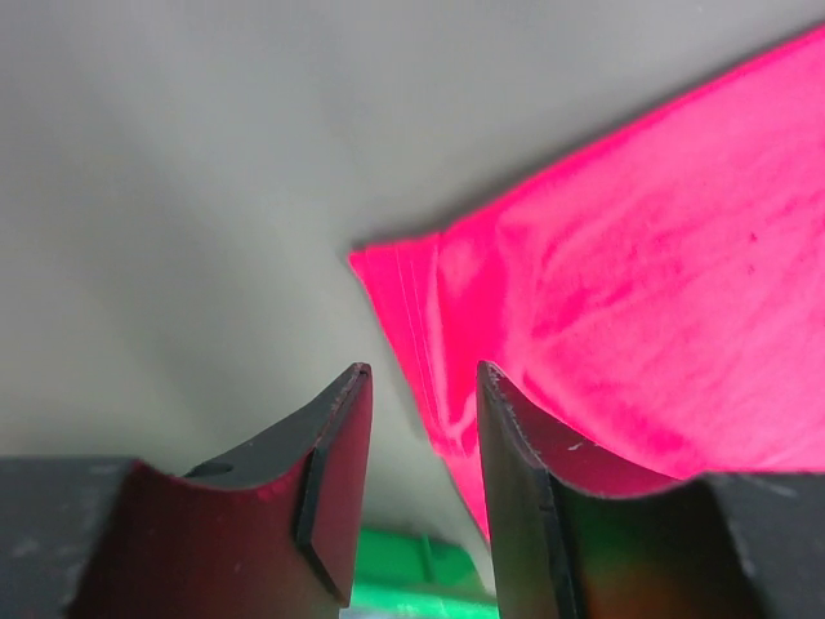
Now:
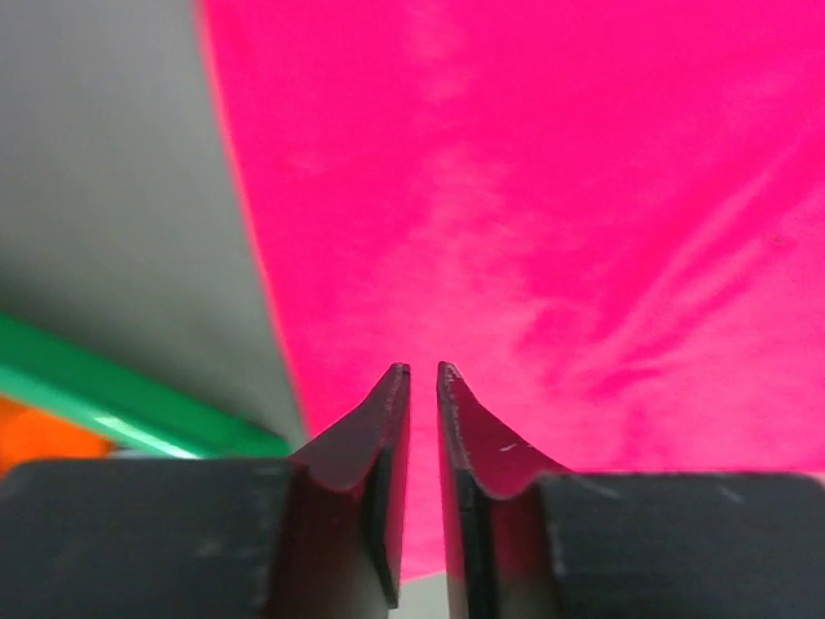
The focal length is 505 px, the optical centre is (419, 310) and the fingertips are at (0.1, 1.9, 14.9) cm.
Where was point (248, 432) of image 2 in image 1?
[433, 551]
